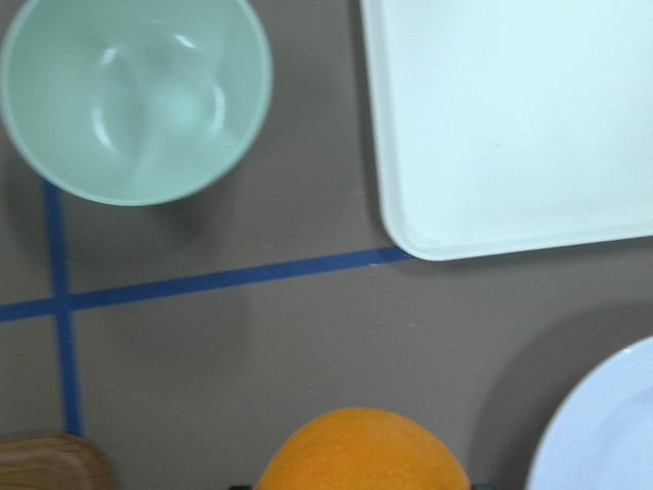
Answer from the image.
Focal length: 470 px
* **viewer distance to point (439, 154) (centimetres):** 29.7
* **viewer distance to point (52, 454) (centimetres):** 26.4
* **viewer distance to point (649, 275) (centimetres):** 30.5
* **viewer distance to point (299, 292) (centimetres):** 28.6
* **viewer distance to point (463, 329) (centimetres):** 29.1
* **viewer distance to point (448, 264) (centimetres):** 29.4
